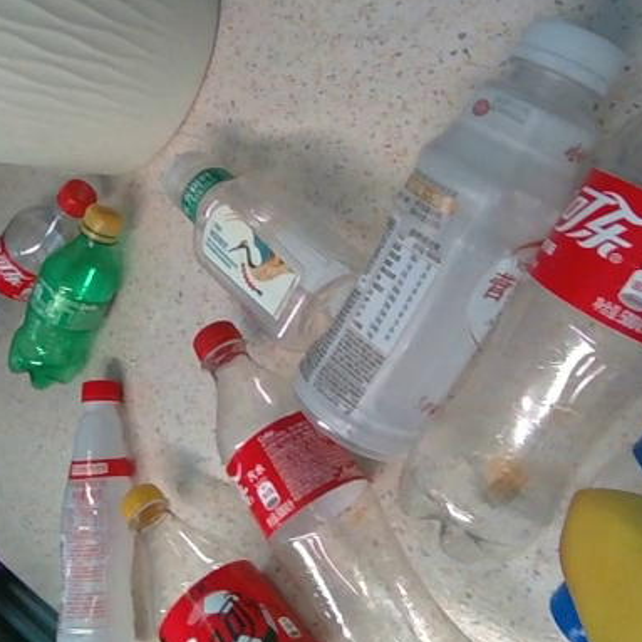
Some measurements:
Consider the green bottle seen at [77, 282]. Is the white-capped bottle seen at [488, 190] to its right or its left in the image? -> right
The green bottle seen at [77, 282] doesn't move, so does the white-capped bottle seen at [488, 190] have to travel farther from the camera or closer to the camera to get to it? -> farther
